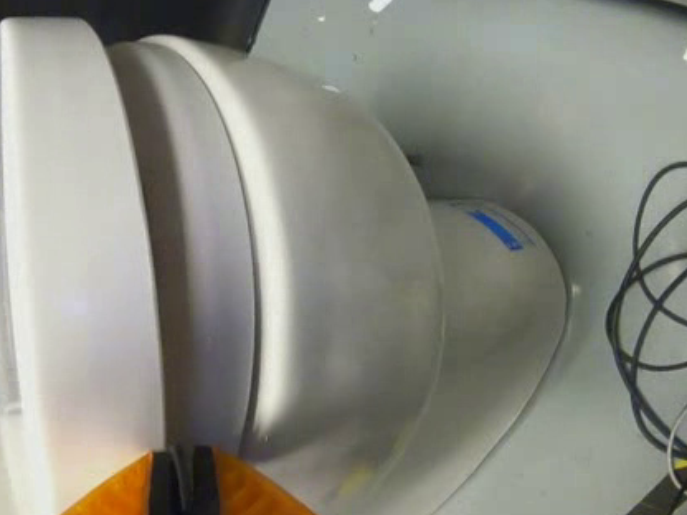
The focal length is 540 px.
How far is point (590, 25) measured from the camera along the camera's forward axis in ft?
1.109

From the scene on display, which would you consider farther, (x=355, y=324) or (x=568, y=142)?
(x=568, y=142)

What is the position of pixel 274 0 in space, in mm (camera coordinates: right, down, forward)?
(-70, -392, 645)

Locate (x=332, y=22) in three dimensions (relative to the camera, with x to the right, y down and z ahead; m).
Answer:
(0.003, -0.301, 0.560)

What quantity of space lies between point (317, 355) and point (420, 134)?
1.247 ft

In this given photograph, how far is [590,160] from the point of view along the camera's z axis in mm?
352

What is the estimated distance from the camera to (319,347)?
0.453 feet

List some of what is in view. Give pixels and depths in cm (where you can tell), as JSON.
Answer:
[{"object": "grey floor", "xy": [530, 108], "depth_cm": 38.7}, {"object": "toilet lid", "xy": [68, 240], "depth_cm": 10.6}, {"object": "white toilet bowl", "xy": [316, 256]}]

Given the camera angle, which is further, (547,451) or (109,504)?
(547,451)

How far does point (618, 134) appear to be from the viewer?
0.334 meters

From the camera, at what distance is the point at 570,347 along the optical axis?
357mm

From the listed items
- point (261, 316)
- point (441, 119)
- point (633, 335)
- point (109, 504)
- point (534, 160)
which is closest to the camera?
point (109, 504)

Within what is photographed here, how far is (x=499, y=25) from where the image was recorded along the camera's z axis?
0.401 meters

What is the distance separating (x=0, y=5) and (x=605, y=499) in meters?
0.951

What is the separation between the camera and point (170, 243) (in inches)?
4.93

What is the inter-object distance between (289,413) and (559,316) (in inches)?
10.52

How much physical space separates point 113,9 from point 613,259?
0.772m

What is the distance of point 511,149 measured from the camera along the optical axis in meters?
0.405
